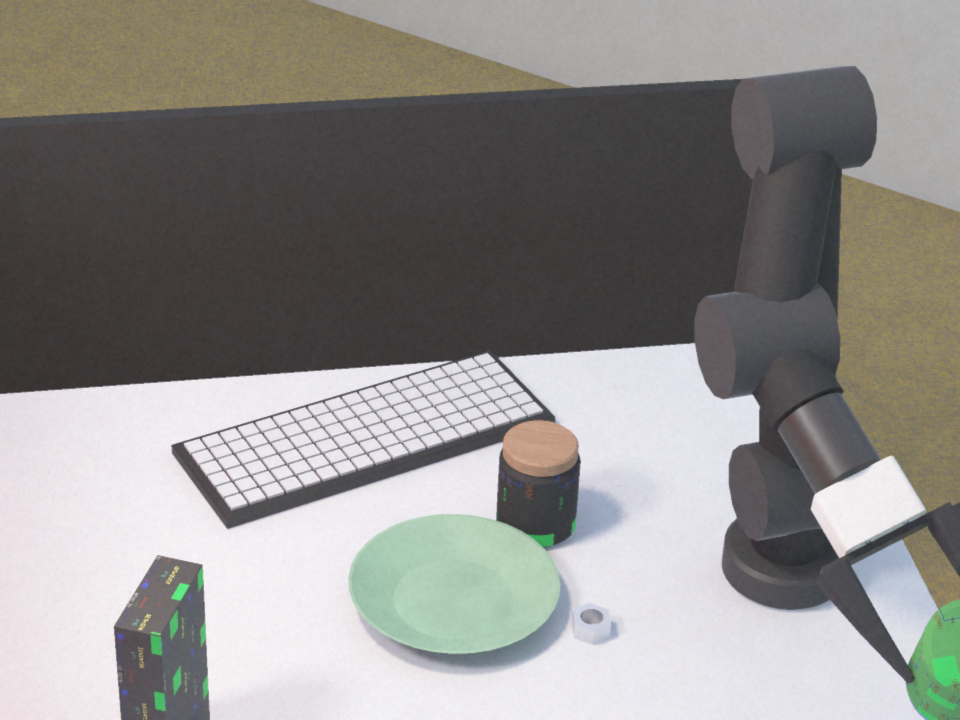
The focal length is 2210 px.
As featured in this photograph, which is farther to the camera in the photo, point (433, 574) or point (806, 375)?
point (433, 574)

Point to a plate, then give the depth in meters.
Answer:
(454,583), 2.002 meters

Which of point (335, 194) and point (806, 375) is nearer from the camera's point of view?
point (806, 375)

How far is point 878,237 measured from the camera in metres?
4.23

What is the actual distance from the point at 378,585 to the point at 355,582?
1.03 inches

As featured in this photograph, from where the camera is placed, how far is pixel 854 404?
3778mm

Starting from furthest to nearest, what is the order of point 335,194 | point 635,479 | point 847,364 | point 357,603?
point 847,364
point 335,194
point 635,479
point 357,603

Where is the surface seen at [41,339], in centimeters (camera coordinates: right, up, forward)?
(-48.8, 2.3, 245.8)

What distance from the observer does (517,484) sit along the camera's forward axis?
2011 mm

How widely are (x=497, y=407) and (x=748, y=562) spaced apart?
336mm

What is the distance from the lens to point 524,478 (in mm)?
2006

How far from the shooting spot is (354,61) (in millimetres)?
4737

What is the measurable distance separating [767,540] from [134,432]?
0.64 metres

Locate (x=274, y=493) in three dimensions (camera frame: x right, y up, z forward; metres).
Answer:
(-0.193, -0.126, 2.078)

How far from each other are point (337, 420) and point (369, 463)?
0.248 ft

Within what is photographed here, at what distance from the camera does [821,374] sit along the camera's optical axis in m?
1.79

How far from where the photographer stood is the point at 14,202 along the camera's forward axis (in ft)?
7.72

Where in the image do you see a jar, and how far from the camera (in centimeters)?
(539, 481), 200.3 centimeters

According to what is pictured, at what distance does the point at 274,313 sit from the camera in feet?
8.18
